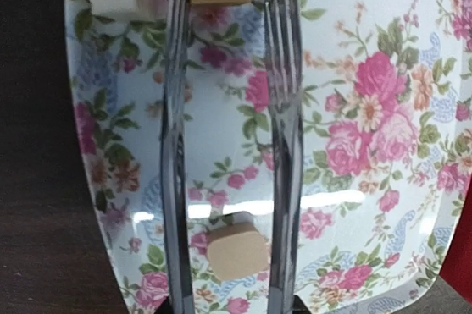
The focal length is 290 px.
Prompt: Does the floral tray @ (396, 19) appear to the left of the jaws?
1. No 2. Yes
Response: 1

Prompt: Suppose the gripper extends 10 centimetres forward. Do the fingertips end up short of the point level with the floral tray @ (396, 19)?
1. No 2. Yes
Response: 1

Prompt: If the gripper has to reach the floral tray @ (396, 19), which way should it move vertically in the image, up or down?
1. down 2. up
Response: 2

